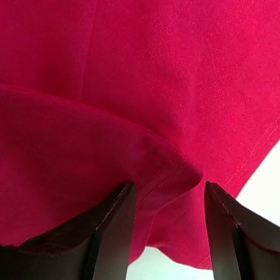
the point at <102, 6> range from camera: 0.10 meters.
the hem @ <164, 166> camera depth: 0.14 meters.
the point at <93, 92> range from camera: 0.11 meters.
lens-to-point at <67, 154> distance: 0.12 meters.
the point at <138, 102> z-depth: 0.12 meters.
